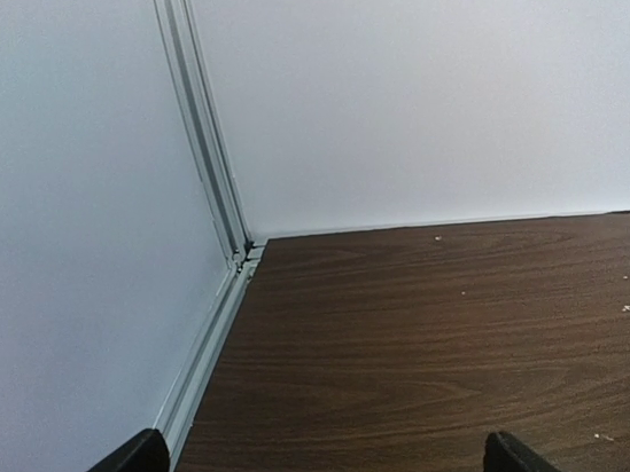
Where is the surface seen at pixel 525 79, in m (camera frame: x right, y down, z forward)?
(0.235, -0.180, 0.369)

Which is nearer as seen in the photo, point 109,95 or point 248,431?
point 248,431

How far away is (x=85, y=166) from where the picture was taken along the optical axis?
25.0 cm

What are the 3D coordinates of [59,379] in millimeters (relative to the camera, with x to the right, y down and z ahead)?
(-165, 90, 198)

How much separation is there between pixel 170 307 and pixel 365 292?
0.187 m

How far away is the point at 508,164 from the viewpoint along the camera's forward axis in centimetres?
41.6

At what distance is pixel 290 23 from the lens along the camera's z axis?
0.382 m

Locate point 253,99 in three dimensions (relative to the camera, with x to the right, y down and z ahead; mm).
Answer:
(-72, -160, 429)

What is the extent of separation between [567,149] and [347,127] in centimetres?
27.2

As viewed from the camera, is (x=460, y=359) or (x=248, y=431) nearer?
(x=248, y=431)

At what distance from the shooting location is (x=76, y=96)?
0.777 feet

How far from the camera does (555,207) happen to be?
0.427 metres

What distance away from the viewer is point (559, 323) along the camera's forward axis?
266 millimetres

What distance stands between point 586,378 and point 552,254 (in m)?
0.166

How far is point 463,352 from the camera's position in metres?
0.266

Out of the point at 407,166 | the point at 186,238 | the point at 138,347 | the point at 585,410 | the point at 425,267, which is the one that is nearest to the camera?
the point at 585,410

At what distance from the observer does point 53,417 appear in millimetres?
184

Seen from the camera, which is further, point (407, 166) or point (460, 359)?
point (407, 166)

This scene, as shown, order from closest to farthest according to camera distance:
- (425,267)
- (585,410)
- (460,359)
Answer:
(585,410) < (460,359) < (425,267)

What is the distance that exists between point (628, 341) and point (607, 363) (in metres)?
0.036

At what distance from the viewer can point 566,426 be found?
0.188m

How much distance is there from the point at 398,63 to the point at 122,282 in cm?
34.9

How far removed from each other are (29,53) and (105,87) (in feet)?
0.283
